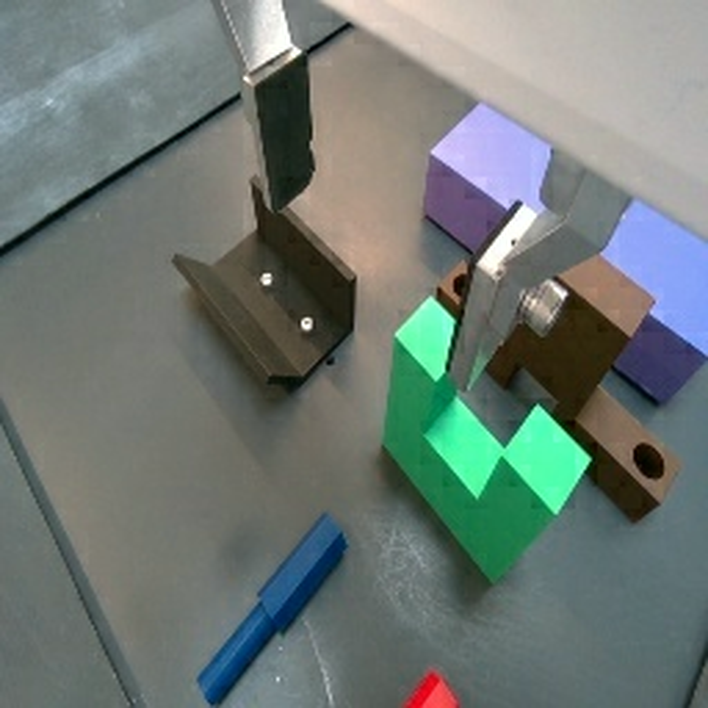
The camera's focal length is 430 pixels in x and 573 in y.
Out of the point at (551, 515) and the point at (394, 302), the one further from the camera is the point at (394, 302).
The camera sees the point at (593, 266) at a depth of 0.25 m.
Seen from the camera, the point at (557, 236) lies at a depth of 0.09 m.
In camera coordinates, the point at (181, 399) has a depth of 0.33 m.
